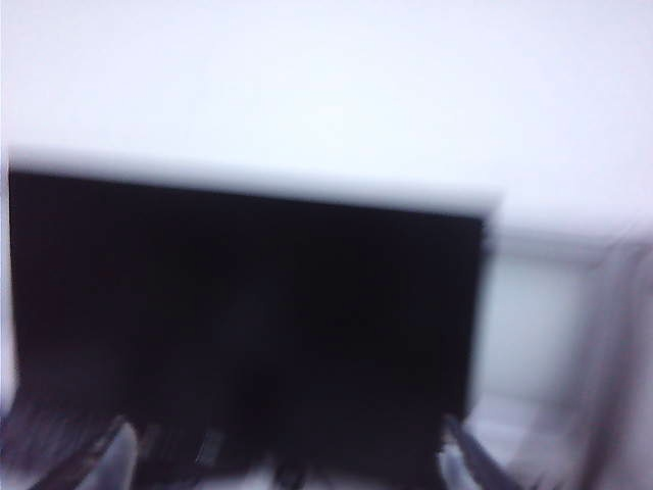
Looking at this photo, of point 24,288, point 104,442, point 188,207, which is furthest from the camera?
point 24,288

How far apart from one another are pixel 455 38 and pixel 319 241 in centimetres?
27.9

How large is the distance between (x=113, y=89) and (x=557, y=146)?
0.552 metres

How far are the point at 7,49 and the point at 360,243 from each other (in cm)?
57.0

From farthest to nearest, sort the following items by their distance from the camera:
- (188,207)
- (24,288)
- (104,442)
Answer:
(24,288), (188,207), (104,442)

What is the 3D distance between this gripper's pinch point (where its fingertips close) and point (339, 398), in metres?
0.402

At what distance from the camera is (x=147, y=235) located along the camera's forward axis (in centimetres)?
50.0

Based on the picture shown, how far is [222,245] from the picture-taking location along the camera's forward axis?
481 millimetres

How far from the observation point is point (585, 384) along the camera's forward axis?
586 mm

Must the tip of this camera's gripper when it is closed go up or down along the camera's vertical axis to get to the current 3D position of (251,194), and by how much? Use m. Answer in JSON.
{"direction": "up", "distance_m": 0.086}

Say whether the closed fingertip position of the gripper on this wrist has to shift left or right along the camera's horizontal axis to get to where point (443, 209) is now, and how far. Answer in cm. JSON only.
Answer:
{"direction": "right", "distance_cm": 11.0}

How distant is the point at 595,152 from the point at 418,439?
363 millimetres

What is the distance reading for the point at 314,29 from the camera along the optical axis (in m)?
0.546

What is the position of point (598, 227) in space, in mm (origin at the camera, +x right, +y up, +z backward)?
(300, 18, -525)

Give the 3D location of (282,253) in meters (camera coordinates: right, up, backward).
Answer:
(-0.051, -0.010, -0.467)

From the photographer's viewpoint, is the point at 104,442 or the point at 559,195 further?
the point at 559,195

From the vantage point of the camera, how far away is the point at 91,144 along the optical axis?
0.632m

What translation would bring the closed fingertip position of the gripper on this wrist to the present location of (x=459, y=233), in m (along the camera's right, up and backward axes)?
(0.125, 0.047, -0.328)

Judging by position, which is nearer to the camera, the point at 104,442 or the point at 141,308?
the point at 104,442

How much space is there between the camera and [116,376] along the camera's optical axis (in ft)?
1.778

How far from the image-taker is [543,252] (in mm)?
545

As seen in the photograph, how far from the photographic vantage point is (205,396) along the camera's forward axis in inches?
20.37

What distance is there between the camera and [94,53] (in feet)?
1.985

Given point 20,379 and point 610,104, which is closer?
point 610,104

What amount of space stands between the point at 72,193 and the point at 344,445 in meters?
0.401

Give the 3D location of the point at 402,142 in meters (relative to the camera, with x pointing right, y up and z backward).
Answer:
(0.084, 0.121, -0.555)

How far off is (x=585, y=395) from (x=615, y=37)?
0.421 metres
